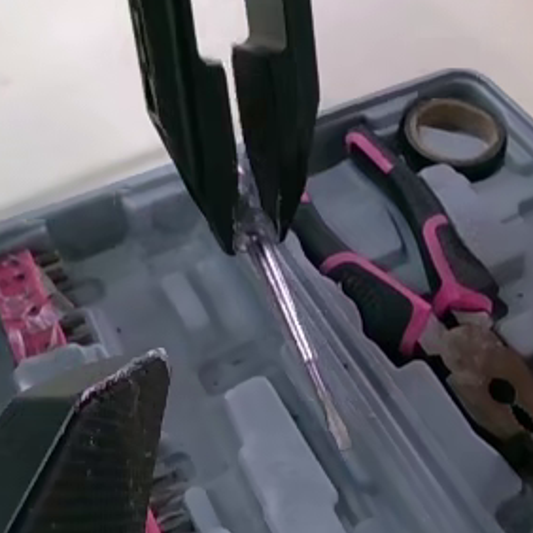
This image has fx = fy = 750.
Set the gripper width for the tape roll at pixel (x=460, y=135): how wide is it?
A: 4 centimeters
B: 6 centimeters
A
